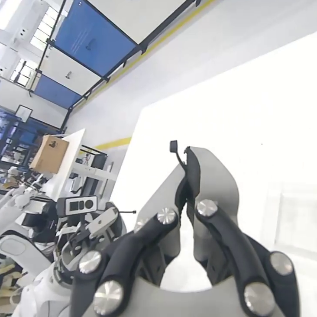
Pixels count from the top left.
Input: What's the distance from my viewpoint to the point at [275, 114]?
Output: 333 millimeters or so.
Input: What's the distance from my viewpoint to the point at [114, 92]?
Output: 3606 millimeters or so.
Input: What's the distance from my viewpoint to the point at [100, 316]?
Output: 57 millimeters or so.
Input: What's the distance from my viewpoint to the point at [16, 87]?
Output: 4873 millimeters or so.
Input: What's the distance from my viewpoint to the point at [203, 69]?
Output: 1809 millimeters or so.
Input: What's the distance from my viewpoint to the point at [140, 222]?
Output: 88 millimeters or so.
